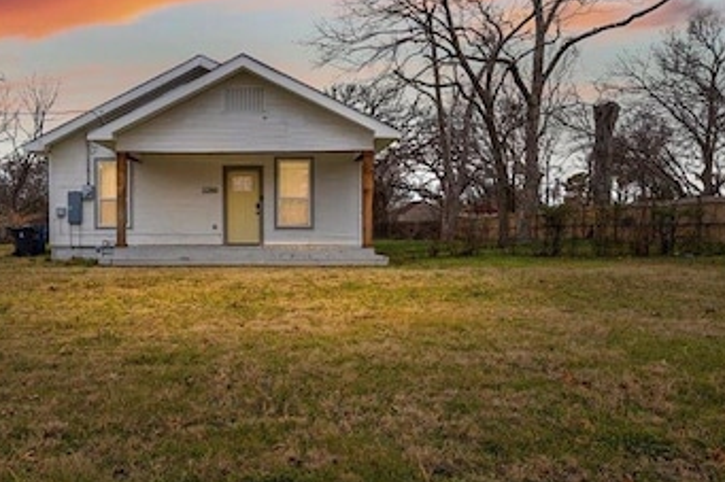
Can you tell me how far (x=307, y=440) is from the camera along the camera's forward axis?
423 cm

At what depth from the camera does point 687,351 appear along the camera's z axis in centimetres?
686

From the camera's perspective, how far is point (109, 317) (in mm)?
8368

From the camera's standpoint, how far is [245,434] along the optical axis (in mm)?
4294

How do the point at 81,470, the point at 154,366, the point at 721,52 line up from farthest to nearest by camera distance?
the point at 721,52 → the point at 154,366 → the point at 81,470

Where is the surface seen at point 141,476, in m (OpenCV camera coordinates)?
(-1.18, 1.26, 3.61)

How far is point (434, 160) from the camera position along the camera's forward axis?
38.6 m

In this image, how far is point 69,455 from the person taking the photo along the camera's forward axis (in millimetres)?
3835

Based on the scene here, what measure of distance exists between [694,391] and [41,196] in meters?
42.6

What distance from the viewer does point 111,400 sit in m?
4.87

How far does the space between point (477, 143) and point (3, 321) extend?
35631mm

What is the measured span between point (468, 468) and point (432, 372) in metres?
1.94

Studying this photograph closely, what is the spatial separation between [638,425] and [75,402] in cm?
372

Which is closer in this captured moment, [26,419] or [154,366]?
[26,419]

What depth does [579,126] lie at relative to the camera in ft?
133

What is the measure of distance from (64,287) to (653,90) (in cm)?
2789

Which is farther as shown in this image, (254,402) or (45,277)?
(45,277)

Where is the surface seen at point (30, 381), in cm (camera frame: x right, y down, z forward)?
(-266, 113, 532)

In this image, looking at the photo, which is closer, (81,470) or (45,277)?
(81,470)

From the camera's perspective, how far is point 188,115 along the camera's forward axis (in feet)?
54.6

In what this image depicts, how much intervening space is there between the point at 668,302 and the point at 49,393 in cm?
798

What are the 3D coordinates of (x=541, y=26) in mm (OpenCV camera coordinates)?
(5369, -6672, 23236)

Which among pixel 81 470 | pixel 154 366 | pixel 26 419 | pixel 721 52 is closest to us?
pixel 81 470
